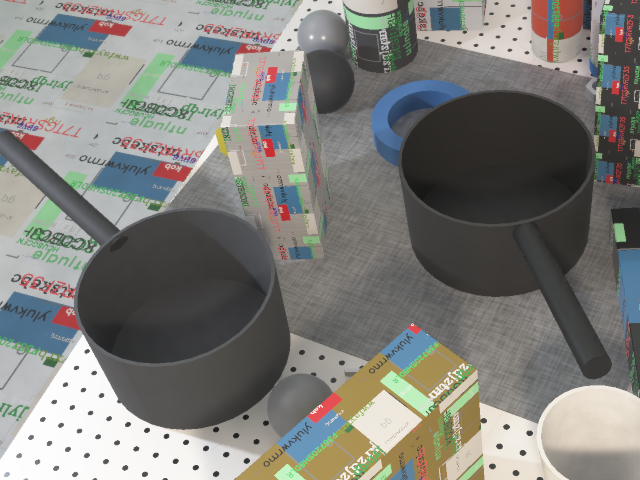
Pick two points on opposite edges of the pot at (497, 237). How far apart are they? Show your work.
Actual size ≈ 15.7 cm
Edges: (411, 244), (588, 231)
Apparent size = √((588 − 411)² + (244 − 231)²) = 177 px
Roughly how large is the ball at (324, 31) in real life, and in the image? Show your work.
Actual size ≈ 5.3 cm
Edges: (297, 31), (346, 32)
Apparent size = √((346 − 297)² + (32 − 31)²) = 49 px
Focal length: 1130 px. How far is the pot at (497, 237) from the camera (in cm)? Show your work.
Distance from the camera = focal length × actual size / apparent size = 1130 × 15.7 / 177 = 100.2 cm
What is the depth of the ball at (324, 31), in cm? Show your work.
Distance from the camera = focal length × actual size / apparent size = 1130 × 5.3 / 49 = 122.2 cm
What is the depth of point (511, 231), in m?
0.930
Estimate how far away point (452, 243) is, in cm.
96.1
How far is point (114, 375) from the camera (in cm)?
92.0
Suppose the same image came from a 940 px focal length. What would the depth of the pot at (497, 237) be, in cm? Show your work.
Distance from the camera = focal length × actual size / apparent size = 940 × 15.7 / 177 = 83.4 cm
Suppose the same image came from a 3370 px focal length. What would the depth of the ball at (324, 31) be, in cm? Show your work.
Distance from the camera = focal length × actual size / apparent size = 3370 × 5.3 / 49 = 364.5 cm
